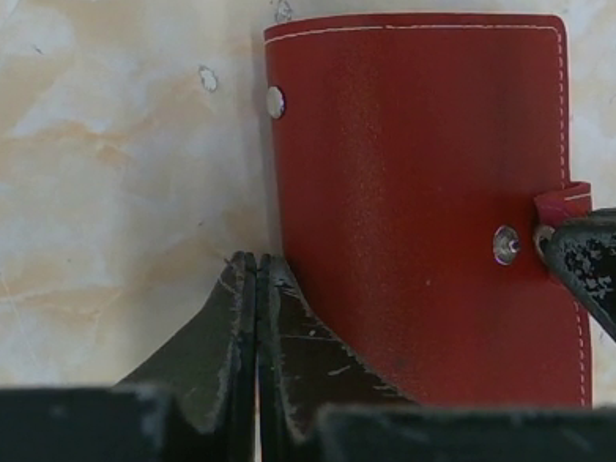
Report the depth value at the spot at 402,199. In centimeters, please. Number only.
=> 14.4
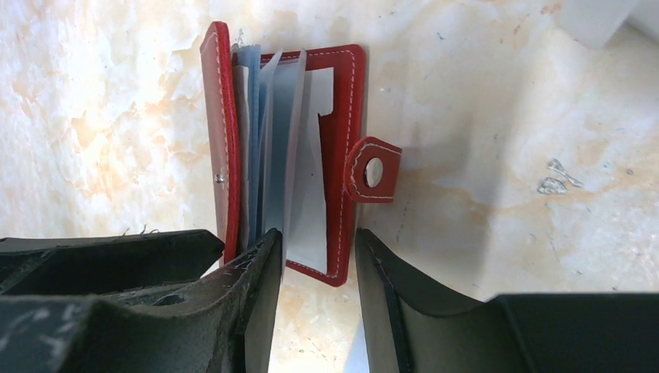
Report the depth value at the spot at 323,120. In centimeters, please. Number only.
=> 15.0
